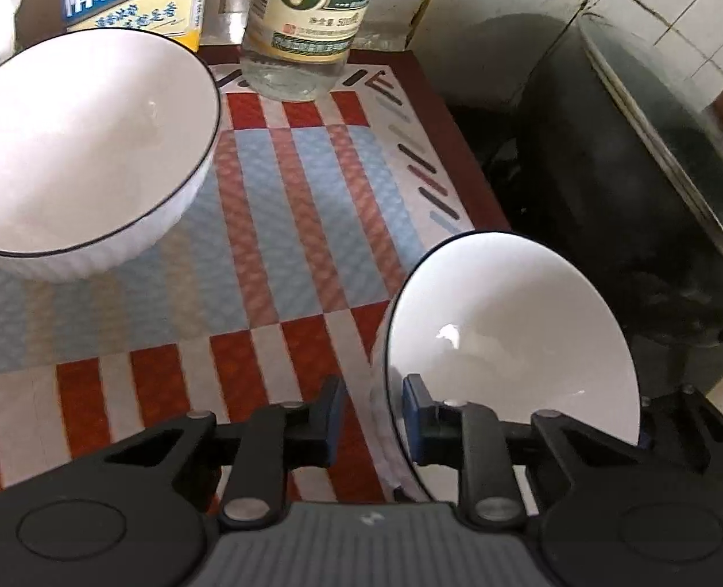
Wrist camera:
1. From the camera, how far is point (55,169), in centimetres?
Roughly 14.7 centimetres from the viewpoint.
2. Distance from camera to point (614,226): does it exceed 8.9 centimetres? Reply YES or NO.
YES.
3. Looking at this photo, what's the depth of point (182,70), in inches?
That's 5.8 inches.
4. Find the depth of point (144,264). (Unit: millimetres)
Estimated at 168 millimetres.
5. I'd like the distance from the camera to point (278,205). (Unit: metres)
Roughly 0.203 metres.
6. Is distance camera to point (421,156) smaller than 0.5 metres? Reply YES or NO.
YES.
